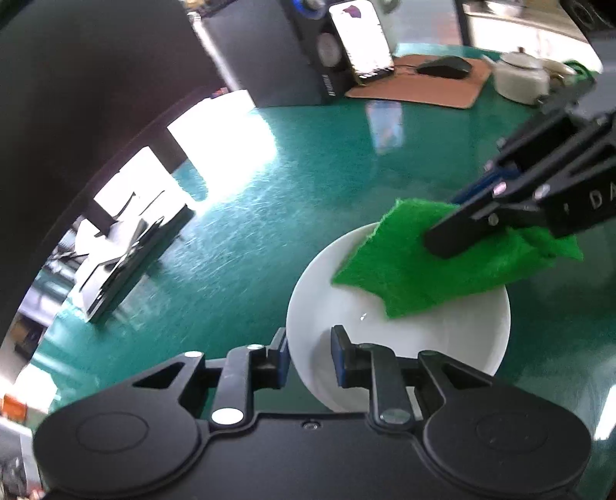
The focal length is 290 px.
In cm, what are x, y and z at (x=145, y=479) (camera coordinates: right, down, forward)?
(-3.0, 3.8, 3.4)

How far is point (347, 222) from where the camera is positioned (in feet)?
0.838

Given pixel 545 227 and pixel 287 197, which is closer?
pixel 545 227

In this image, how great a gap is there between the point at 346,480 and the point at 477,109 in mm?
419

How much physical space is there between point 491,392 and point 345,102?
46.3 cm

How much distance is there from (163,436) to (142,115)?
38.6 cm

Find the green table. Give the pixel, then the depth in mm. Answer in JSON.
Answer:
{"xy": [327, 185], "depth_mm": 296}

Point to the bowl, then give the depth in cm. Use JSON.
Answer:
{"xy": [424, 339], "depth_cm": 15.7}

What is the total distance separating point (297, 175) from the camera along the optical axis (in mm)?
325

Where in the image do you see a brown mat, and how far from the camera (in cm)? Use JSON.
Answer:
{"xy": [424, 90], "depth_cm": 35.7}

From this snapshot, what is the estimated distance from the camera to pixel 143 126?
0.973 feet

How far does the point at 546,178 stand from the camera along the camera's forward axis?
77 mm

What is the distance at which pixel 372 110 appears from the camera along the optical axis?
36.8 centimetres

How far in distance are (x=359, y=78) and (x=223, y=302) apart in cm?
41.5

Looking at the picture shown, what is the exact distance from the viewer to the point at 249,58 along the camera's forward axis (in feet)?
1.370

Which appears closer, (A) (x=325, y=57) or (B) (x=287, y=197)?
(B) (x=287, y=197)

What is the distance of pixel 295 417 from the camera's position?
0.197ft

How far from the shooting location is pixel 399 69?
0.432m

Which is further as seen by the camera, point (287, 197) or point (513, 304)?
point (287, 197)

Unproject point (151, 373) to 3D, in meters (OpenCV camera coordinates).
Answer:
(-0.052, 0.035, 0.078)
